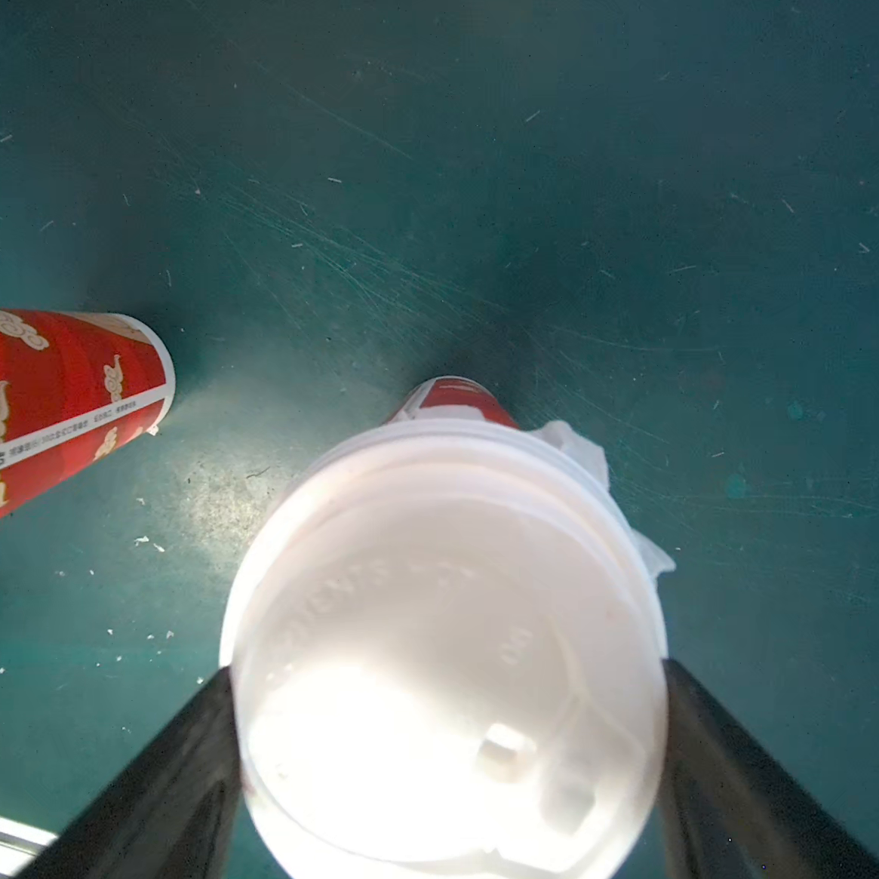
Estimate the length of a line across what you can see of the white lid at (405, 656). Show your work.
Physical size ≈ 7.8 cm
Endpoints: (222, 656), (662, 656)
Size in pixels = 662 - 222 = 440 px
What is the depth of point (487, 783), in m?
0.082
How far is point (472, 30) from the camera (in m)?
0.232
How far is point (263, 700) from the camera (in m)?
0.084
